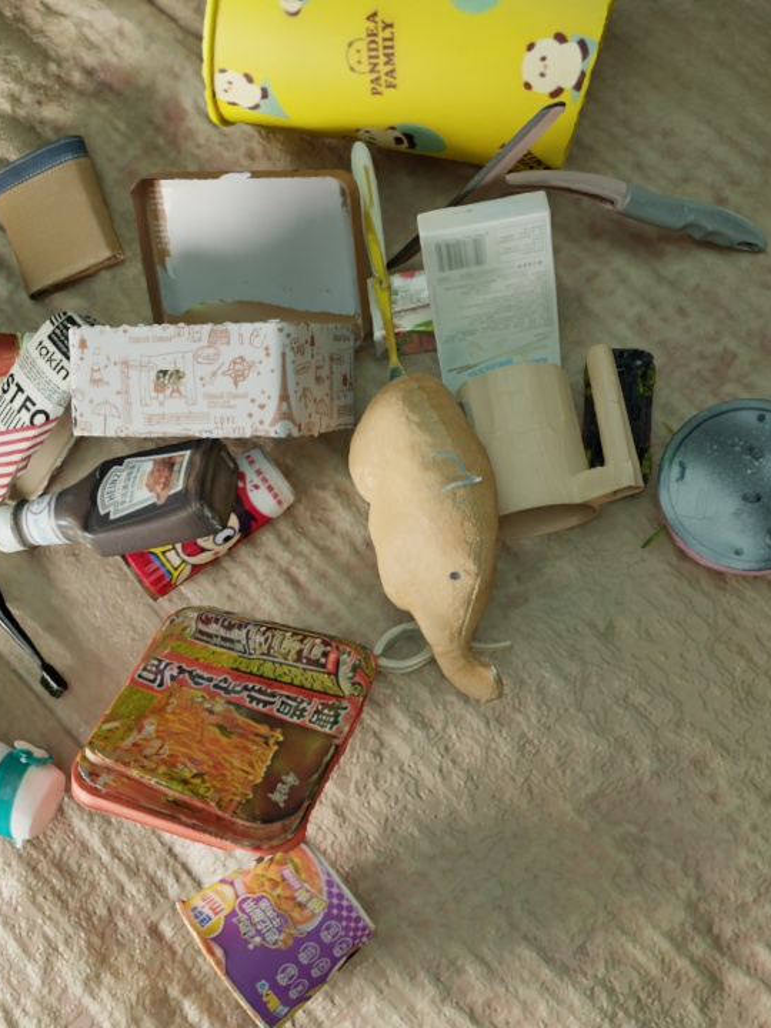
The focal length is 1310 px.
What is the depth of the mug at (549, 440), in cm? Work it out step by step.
Edge pixels: (526, 363), (566, 529)
Real size across the view ≈ 11.7 cm
Size in the image = √((566 − 526)² + (529 − 363)²) = 171 px
Depth = focal length × real size ÷ size in the image = 1310 × 11.7 ÷ 171 = 89.6 cm
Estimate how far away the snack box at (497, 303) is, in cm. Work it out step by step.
Edge pixels: (481, 201), (506, 365)
Real size across the view ≈ 11.5 cm
Size in the image = √((506 − 481)² + (365 − 201)²) = 166 px
Depth = focal length × real size ÷ size in the image = 1310 × 11.5 ÷ 166 = 90.8 cm
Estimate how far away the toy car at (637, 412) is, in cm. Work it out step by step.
Edge pixels: (649, 351), (643, 482)
Real size across the view ≈ 9.2 cm
Size in the image = √((649 − 643)² + (482 − 351)²) = 131 px
Depth = focal length × real size ÷ size in the image = 1310 × 9.2 ÷ 131 = 92.0 cm
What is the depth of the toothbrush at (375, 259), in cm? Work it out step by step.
Edge pixels: (359, 141), (398, 377)
Real size across the view ≈ 17.2 cm
Size in the image = √((398 − 359)² + (377 − 141)²) = 239 px
Depth = focal length × real size ÷ size in the image = 1310 × 17.2 ÷ 239 = 94.3 cm
